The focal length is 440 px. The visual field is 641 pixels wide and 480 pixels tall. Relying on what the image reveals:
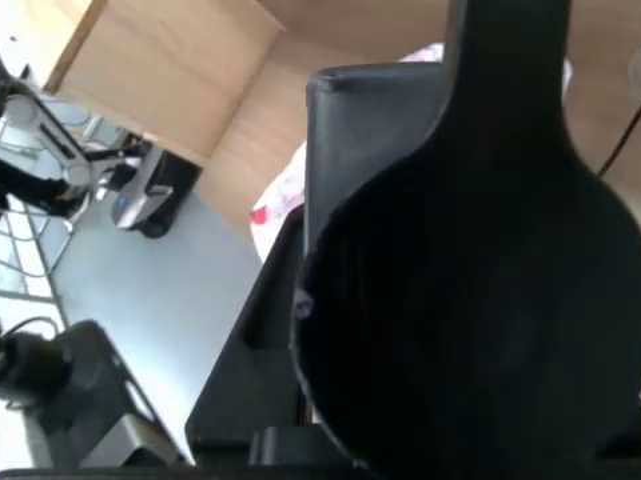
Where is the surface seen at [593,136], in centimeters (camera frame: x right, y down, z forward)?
(25.4, -9.6, 38.6)

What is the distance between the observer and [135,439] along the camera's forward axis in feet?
1.604

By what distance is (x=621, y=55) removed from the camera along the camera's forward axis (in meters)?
0.393

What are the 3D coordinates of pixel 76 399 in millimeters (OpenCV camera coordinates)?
(-298, 196, 555)

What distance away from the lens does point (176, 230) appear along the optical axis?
2067mm

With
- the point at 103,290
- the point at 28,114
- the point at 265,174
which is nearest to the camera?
the point at 265,174

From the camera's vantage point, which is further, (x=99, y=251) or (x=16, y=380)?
(x=99, y=251)

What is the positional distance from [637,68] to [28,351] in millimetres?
726

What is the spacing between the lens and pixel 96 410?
537 mm

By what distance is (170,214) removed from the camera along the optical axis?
2076 millimetres

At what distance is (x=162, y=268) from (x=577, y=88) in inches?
75.17

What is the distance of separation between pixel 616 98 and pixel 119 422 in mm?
619

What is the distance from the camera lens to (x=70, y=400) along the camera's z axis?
0.556m

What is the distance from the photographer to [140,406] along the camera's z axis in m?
0.544

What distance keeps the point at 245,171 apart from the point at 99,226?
7.102ft

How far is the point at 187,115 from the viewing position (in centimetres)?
75.7

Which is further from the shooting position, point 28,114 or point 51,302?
point 51,302

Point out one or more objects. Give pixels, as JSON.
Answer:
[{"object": "pack", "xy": [363, 147]}]
